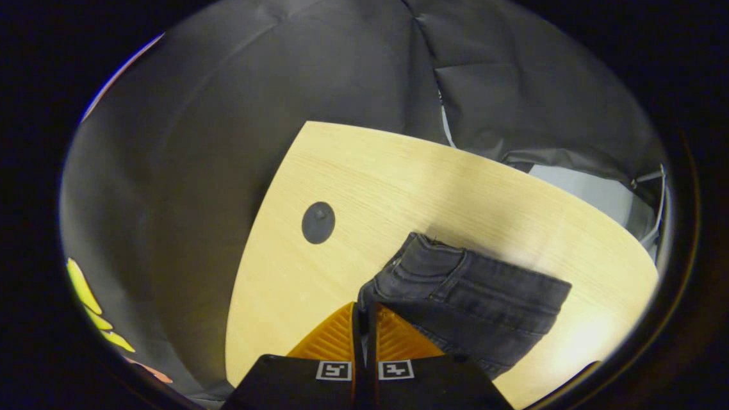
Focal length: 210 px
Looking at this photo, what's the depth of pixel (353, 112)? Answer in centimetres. I'd estimate 33.8 centimetres.
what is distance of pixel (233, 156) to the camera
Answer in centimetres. That's 23.4 centimetres.
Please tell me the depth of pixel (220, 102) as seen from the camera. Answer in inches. About 7.1 inches.
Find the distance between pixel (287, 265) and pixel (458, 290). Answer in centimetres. Best guess: 22.4 centimetres.
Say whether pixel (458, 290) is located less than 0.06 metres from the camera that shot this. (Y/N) N
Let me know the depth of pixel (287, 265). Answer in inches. The depth is 10.4 inches.
